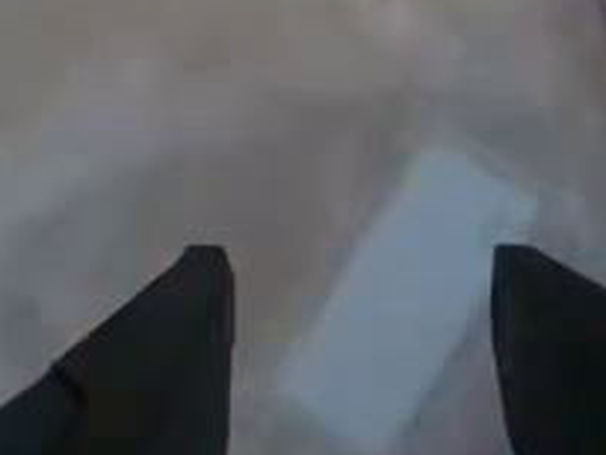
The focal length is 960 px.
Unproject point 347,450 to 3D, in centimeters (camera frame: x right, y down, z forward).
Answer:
(0.7, 3.3, 14.9)

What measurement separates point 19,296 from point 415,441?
66 mm

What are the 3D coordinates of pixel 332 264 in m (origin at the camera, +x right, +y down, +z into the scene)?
(0.004, 0.005, 0.149)

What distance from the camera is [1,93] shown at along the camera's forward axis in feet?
0.507

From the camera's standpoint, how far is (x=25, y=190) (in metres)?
0.154

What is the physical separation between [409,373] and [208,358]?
65 millimetres

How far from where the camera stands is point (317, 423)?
149 millimetres

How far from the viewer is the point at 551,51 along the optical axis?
0.146 m

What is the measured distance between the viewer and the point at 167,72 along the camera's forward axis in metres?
0.152

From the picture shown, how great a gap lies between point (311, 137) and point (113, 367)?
0.078 metres

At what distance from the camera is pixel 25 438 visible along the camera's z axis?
66 mm

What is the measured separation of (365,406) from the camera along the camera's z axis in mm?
148

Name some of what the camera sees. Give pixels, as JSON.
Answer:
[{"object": "clear plastic bag", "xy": [75, 149]}]

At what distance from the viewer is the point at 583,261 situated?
145 millimetres

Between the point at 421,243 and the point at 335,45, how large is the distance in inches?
1.32
